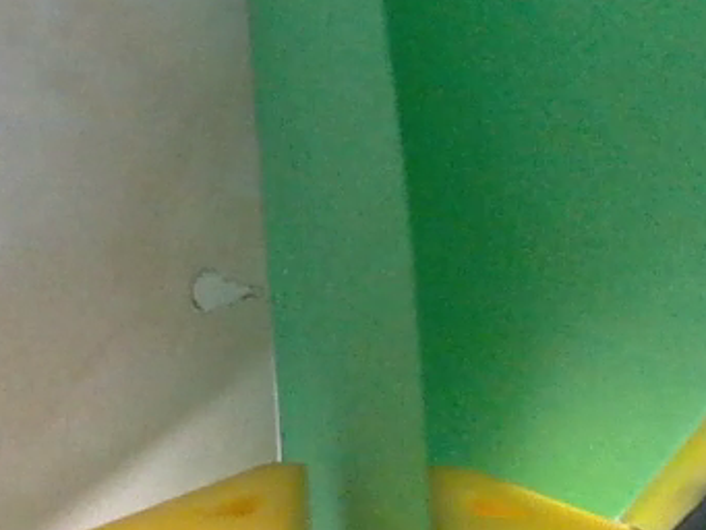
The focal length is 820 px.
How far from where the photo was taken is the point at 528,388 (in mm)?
100

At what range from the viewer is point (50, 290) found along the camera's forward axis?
0.085 m

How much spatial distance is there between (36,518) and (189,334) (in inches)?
1.04

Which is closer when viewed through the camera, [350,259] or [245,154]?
[350,259]

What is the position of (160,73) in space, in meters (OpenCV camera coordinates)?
(-0.021, -0.021, 0.086)

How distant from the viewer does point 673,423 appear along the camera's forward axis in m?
0.101

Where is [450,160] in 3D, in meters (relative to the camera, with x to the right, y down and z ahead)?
(0.011, -0.012, 0.093)

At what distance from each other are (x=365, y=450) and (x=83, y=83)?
0.046 metres

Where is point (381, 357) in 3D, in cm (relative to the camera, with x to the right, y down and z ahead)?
(0.3, 0.8, 7.7)

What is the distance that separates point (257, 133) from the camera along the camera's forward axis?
9.7cm

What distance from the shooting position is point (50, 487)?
0.306 feet

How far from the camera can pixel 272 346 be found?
112 millimetres

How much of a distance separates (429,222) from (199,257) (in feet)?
0.092

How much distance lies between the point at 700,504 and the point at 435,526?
4.6 centimetres

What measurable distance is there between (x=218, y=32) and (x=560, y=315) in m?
0.051

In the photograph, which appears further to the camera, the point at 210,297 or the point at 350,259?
the point at 210,297

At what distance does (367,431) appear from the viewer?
0.081 m

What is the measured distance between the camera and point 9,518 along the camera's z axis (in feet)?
0.297

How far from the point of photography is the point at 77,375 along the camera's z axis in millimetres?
91

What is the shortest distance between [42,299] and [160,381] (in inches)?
0.83
